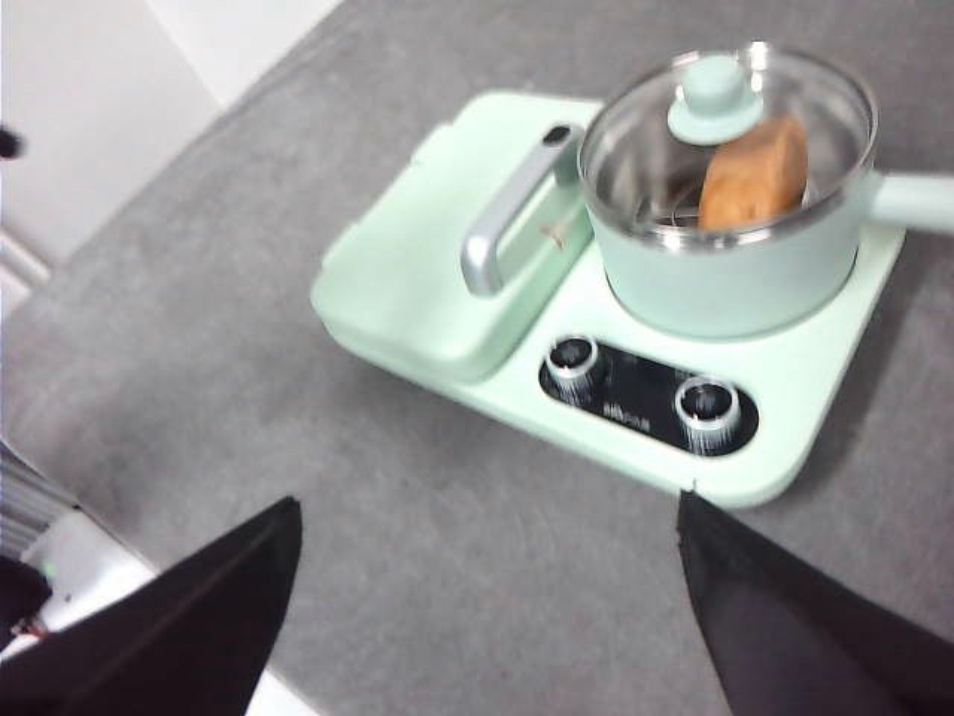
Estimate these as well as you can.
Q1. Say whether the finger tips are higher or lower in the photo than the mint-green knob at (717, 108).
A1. lower

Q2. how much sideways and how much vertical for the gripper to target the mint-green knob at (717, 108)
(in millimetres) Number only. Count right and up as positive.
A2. [+118, +65]

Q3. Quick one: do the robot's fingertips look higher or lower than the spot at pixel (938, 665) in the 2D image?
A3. higher

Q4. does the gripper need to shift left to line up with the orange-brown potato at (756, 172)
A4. no

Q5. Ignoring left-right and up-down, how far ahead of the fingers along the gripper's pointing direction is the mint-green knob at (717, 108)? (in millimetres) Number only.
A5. 269

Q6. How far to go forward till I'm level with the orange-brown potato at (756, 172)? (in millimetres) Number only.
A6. 273

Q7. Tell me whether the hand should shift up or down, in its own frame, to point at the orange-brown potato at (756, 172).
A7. up

